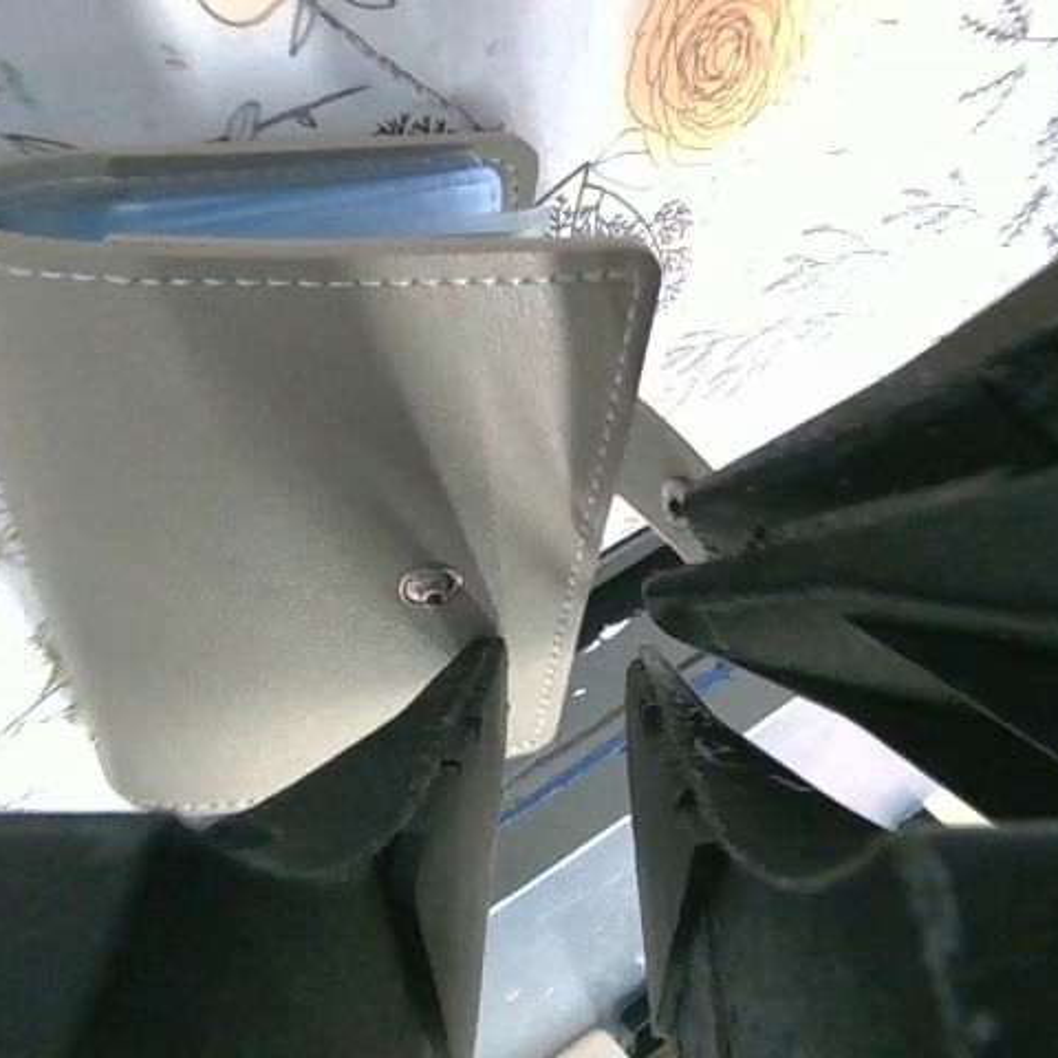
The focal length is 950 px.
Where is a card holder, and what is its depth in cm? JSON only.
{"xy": [307, 373], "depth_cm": 10.5}
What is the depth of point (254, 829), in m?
0.072
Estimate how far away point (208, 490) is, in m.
0.113
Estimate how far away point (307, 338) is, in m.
0.101
